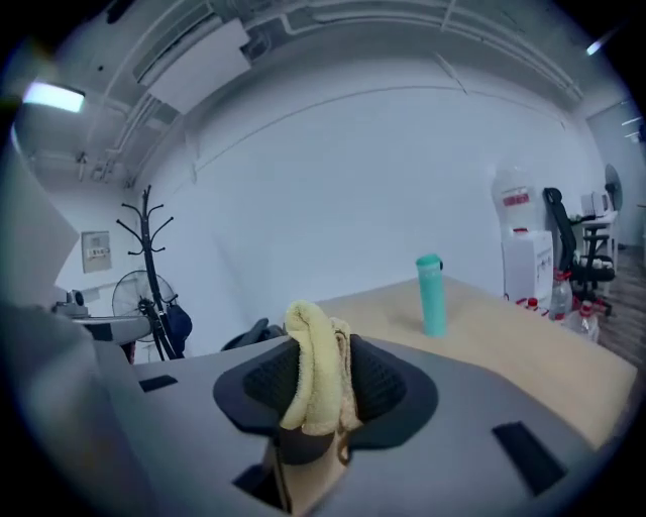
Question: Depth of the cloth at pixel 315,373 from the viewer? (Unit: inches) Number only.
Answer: 3.3

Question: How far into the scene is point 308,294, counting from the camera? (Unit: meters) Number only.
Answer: 1.050

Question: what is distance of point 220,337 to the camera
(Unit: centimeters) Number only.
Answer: 128.7

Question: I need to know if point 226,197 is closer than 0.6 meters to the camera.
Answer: no

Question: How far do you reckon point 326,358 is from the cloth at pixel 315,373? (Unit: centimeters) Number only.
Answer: 1.4

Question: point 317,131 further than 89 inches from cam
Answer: no

